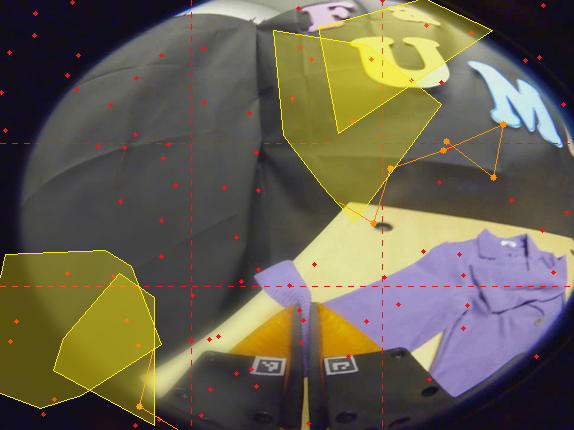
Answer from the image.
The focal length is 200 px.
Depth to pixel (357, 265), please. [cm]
34.9 centimeters

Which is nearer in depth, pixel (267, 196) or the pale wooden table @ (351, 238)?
the pale wooden table @ (351, 238)

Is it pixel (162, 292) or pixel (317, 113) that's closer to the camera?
pixel (162, 292)

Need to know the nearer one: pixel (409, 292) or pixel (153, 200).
pixel (409, 292)

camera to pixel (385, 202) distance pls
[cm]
62.2 centimeters

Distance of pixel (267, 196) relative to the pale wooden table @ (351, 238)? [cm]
62.1 centimeters

